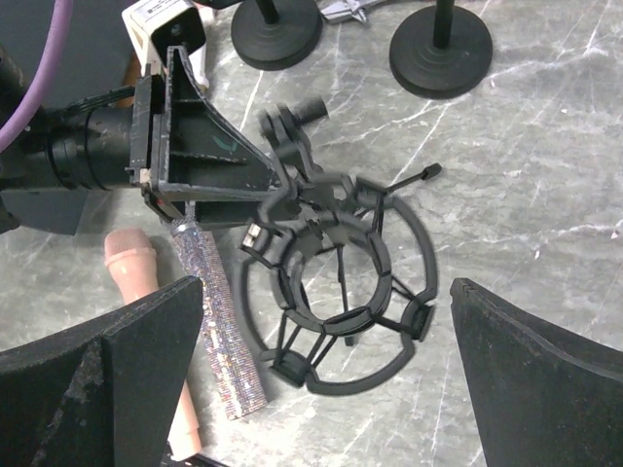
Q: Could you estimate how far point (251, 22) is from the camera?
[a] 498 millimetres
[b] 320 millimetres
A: [a]
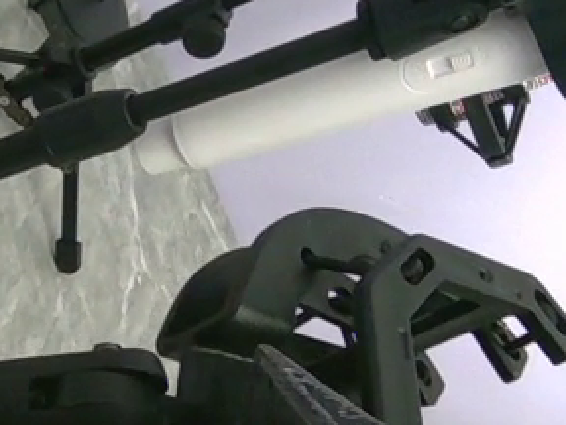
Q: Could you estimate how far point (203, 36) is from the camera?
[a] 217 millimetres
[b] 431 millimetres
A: [b]
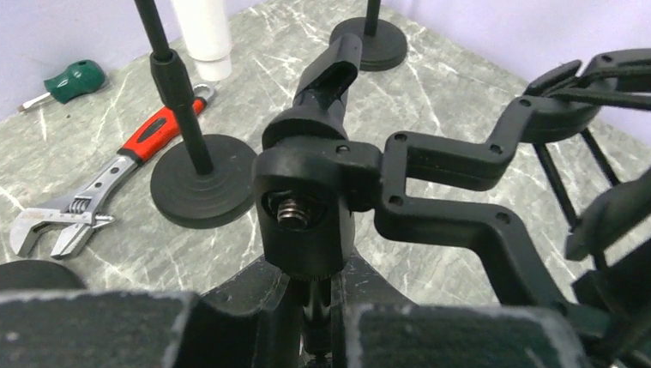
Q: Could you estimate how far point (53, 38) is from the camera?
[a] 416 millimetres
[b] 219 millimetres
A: [a]
